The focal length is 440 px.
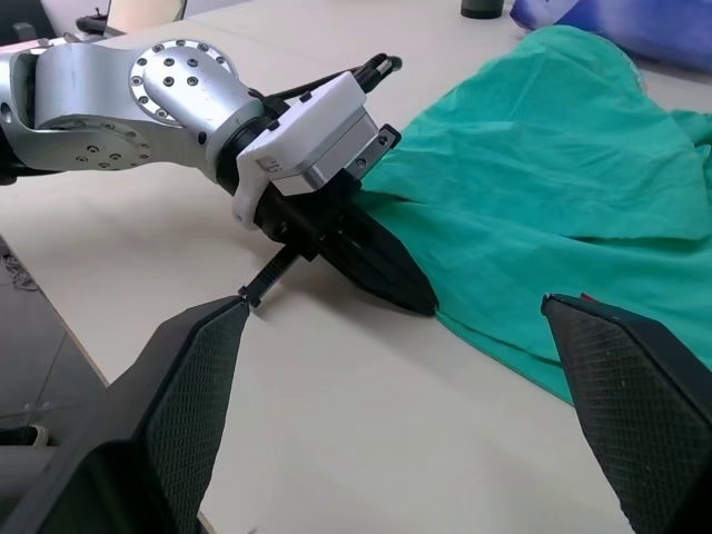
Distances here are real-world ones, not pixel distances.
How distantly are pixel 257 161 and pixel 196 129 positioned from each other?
5.5cm

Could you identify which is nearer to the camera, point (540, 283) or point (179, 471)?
point (179, 471)

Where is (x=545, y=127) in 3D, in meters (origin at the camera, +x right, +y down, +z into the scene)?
(0.155, -0.111, 0.344)

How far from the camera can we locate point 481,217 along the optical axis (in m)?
0.273

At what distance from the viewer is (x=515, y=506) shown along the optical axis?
163 millimetres

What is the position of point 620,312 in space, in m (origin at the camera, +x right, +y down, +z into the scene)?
(0.050, 0.008, 0.080)

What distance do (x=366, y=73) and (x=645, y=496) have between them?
0.617 feet

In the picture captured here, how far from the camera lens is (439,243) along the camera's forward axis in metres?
0.266

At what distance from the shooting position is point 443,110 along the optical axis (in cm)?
36.7

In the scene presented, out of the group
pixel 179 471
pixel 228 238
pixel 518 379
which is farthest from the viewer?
pixel 228 238

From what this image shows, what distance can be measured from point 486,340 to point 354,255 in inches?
3.21

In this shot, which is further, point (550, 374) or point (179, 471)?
point (550, 374)

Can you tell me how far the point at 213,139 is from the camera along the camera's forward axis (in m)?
0.220

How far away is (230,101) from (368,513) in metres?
0.199

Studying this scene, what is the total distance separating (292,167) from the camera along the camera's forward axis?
17.8cm

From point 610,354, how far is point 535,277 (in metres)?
0.176

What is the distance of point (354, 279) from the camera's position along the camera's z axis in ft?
0.801

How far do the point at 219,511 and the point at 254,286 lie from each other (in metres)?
0.106

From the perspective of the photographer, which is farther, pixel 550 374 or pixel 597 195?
pixel 597 195

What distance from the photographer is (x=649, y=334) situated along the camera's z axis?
72 mm

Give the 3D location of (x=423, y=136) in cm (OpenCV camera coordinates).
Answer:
(5.5, -9.9, 32.8)

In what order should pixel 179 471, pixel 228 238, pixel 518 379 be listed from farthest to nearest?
1. pixel 228 238
2. pixel 518 379
3. pixel 179 471

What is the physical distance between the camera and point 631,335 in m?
0.072
